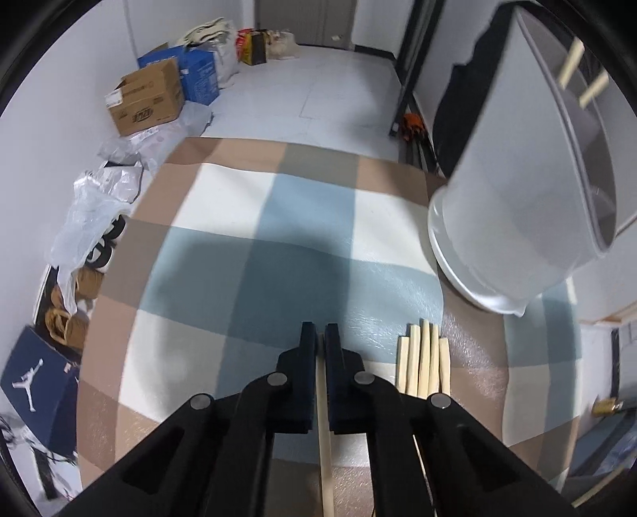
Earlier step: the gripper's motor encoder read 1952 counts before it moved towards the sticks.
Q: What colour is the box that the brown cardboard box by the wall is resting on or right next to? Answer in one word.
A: Blue
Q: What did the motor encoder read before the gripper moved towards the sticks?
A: 1952 counts
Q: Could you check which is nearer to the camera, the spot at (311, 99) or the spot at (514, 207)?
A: The spot at (514, 207)
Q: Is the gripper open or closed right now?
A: Nearly closed, around a stick
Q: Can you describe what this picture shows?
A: A black gripper holds a pale stick over a table with a checked cloth, near more sticks and a tilted-looking light grey container, with boxes, bags and shoes along the wall behind.
